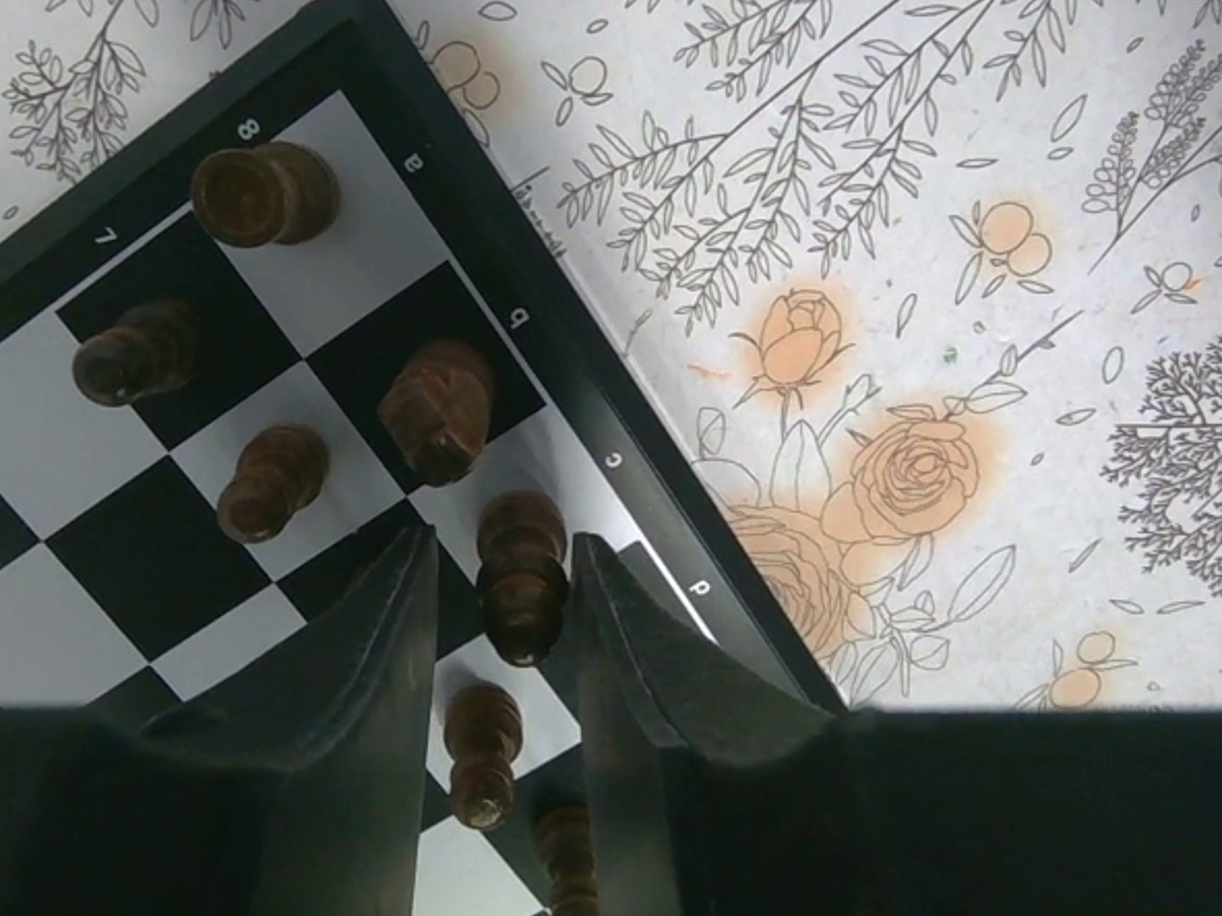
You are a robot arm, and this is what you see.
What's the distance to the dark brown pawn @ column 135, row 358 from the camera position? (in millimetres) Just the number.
135
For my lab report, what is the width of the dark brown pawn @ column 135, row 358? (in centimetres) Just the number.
1.3
